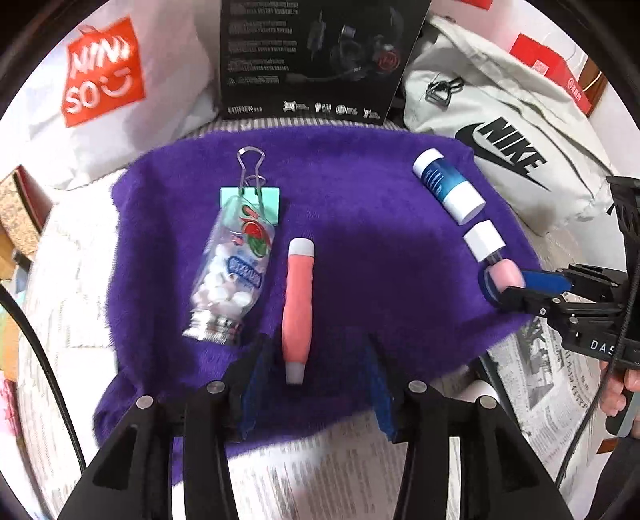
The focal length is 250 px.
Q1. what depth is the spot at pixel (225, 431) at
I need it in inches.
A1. 2.5 inches

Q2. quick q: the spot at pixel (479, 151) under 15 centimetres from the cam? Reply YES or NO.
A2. NO

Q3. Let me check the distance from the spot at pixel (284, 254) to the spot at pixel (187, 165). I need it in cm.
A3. 10.9 centimetres

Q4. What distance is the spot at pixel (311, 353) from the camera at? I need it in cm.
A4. 13.6 centimetres

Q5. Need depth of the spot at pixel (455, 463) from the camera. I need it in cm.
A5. 11.4 centimetres

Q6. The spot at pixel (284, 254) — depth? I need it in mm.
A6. 161 millimetres

